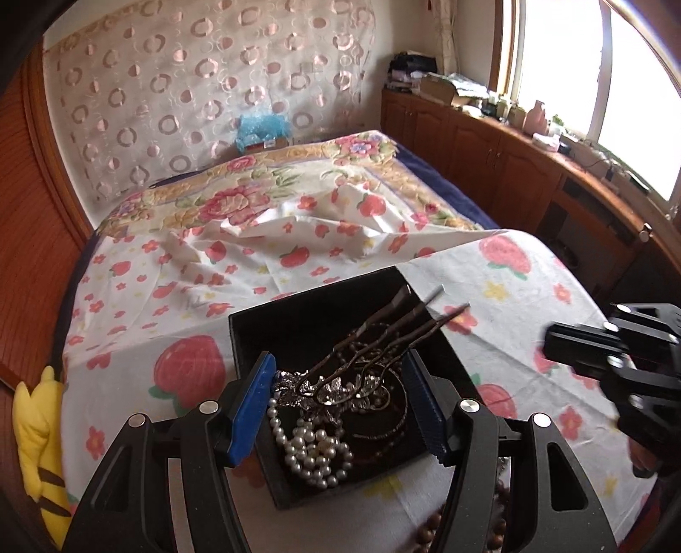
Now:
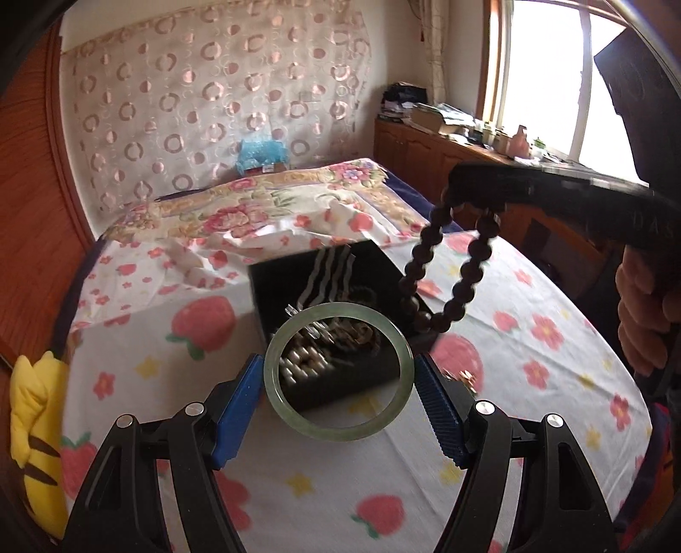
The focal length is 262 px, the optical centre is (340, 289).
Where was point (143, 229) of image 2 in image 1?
[137, 221]
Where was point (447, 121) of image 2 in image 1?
[459, 92]
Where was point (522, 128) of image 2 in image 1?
[539, 103]
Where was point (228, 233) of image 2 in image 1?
[226, 220]
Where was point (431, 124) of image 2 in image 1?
[443, 94]
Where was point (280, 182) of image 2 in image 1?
[282, 159]
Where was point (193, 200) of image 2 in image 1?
[190, 184]
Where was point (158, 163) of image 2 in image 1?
[153, 146]
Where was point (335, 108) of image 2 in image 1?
[339, 79]
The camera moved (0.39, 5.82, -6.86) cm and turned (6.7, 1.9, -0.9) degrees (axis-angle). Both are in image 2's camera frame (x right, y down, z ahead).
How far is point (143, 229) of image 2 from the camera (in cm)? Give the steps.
Match in image 1: (137, 221)
Lens distortion: too large to triangulate
Estimated depth ≈ 84.6 cm
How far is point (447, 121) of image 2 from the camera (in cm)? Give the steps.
Match in image 1: (459, 92)
Lens distortion: too large to triangulate
Estimated depth ≈ 130.4 cm
